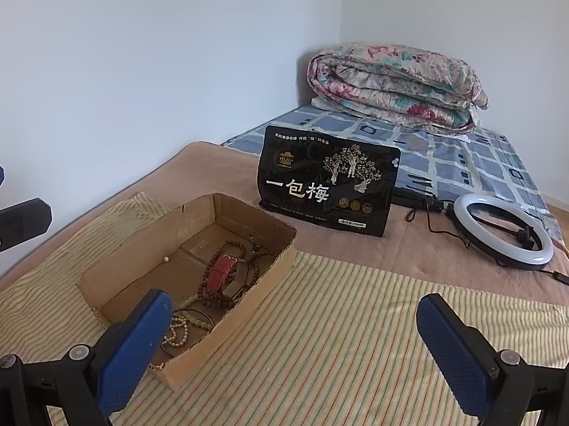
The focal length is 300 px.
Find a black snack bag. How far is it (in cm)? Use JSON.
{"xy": [319, 178], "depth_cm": 50.0}
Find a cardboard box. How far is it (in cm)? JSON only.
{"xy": [188, 235], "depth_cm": 44.3}
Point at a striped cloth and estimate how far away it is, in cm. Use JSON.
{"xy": [327, 395], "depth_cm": 26.0}
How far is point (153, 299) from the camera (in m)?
0.096
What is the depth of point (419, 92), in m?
1.024
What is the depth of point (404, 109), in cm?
108.4
